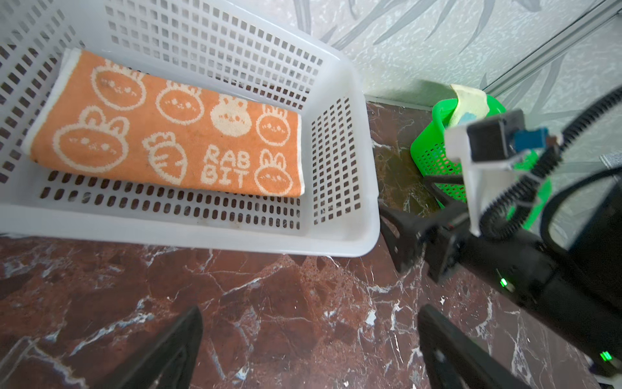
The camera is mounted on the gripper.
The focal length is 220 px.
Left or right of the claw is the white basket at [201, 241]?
left

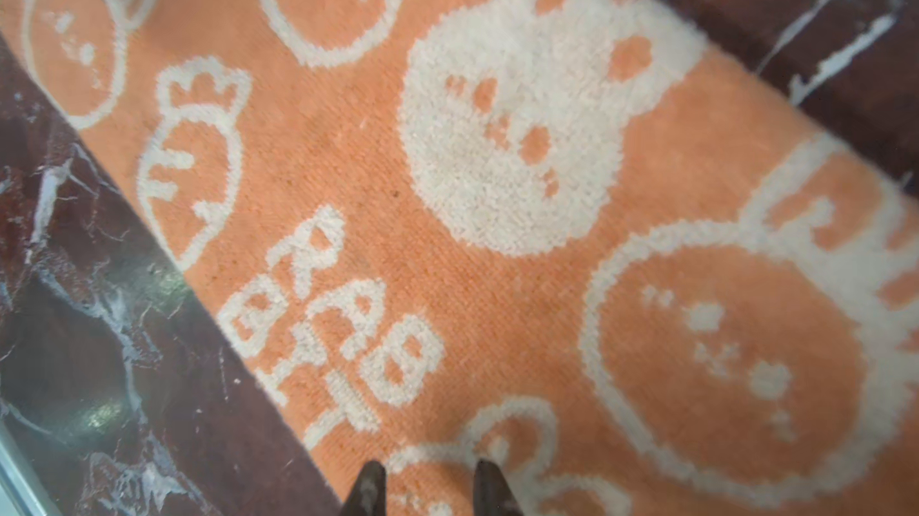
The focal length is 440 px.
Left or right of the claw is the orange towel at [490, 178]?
right

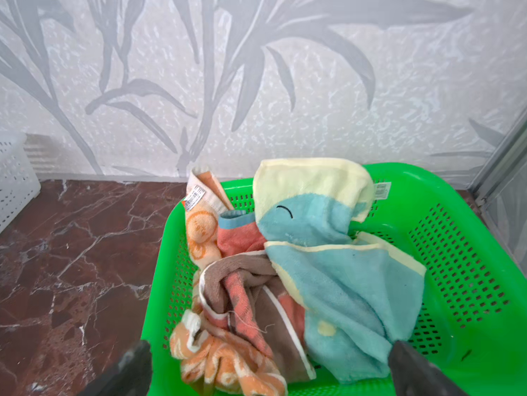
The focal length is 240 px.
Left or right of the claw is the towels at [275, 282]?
right

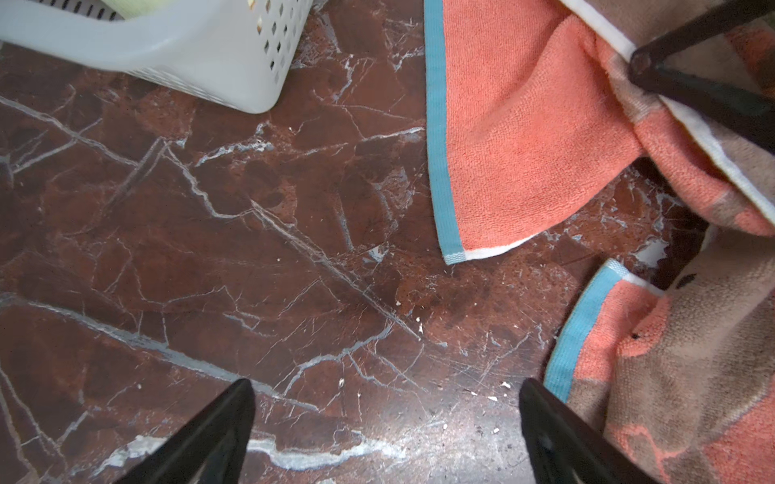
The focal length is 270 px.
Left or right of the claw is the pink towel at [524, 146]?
right

